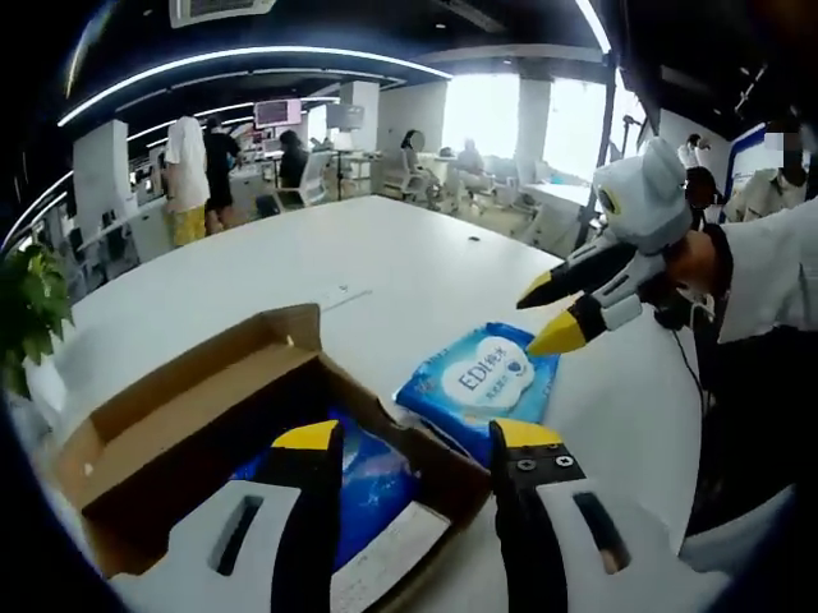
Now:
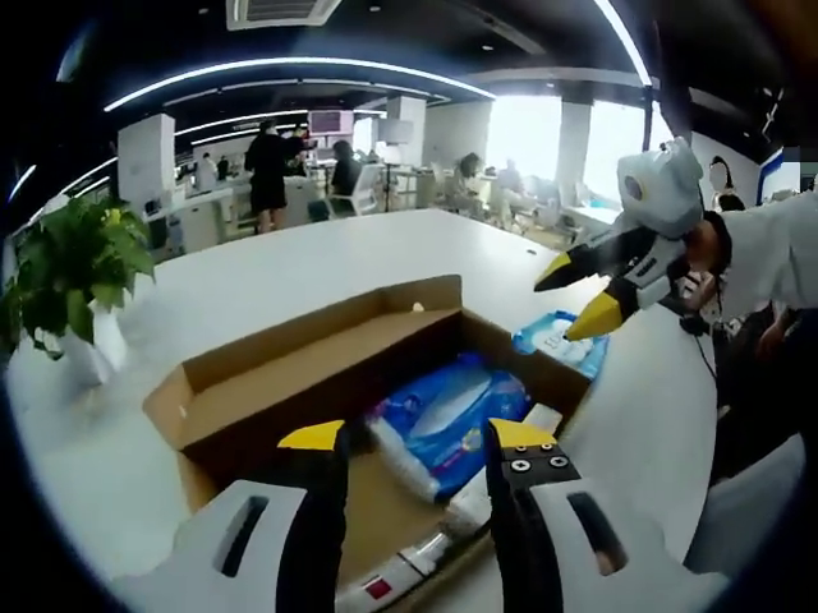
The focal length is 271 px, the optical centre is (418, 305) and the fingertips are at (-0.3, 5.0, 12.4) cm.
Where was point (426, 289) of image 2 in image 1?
[293, 318]
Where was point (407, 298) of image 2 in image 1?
[283, 328]
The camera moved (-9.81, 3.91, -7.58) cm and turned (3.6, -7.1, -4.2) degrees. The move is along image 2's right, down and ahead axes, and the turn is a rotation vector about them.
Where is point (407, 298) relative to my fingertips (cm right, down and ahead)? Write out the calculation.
Same point in image 1: (283, 328)
Lens distortion: too large to triangulate
Depth ≈ 35.5 cm
Right of the camera = (x - centre x) · depth / focal length = (407 - 418) · 35.5 / 271 = -1.4 cm
Down from the camera = (y - centre y) · depth / focal length = (298 - 305) · 35.5 / 271 = -0.9 cm
From the fingertips = (right, down, depth) - fingertips = (-1.4, -0.9, 35.5) - (-0.3, 5.0, 12.4) = (-1.1, -5.9, 23.1) cm
Would the fingertips close on that exact spot? no
